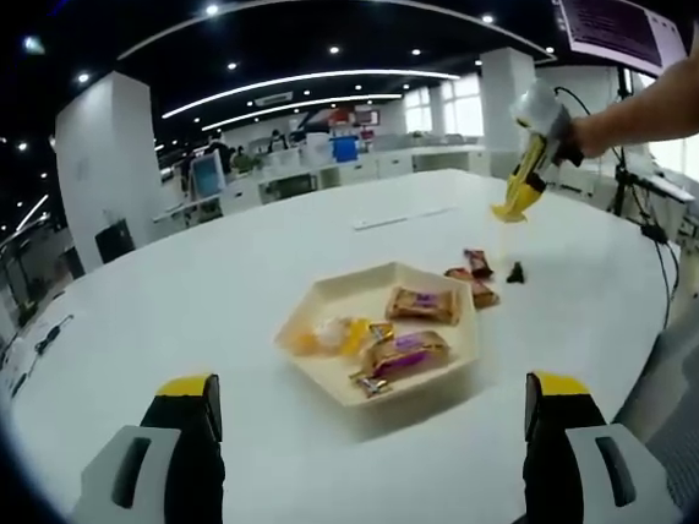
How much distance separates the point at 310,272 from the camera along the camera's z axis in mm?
448

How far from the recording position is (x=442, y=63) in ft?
13.033

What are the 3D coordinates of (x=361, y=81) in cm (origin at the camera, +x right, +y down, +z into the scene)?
(21.1, -432.2, 509.8)

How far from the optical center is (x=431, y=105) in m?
5.279

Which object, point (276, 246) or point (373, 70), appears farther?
point (373, 70)

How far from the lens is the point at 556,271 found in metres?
0.319

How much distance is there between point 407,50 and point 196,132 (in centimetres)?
510.8

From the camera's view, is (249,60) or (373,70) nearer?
(249,60)

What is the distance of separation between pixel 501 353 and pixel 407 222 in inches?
16.87

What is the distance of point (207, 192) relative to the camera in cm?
211.9

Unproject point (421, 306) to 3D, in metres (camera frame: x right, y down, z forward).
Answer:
(0.081, 0.050, 0.280)

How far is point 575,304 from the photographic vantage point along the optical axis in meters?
0.244

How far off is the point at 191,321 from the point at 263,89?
6067mm

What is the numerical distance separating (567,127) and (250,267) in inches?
24.07

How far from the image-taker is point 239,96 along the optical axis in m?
4.549

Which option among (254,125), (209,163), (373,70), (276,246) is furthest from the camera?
(254,125)

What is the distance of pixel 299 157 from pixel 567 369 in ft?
8.551

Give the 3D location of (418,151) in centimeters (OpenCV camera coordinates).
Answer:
(84.8, -141.0, 298.7)

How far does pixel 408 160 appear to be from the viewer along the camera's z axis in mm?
2647

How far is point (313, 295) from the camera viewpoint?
0.330 metres

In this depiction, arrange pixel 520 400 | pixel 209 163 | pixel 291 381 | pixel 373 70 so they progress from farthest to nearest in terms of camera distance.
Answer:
pixel 373 70 → pixel 209 163 → pixel 291 381 → pixel 520 400

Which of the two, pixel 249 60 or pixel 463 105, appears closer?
pixel 249 60

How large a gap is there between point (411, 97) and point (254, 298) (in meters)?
6.562
